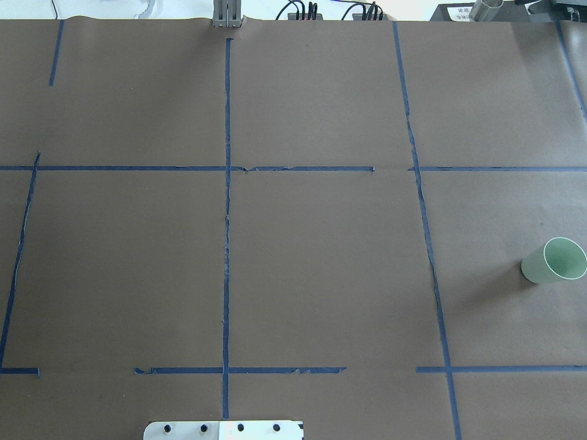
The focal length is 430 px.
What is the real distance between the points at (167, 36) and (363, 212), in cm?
61.9
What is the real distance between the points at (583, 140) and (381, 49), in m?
0.48
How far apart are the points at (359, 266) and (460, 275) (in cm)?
19.5
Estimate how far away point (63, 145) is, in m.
0.91
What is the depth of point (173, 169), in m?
0.90
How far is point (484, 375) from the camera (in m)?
0.76
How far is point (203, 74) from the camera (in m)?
0.98
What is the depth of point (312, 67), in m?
0.99
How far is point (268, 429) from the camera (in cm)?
71.0
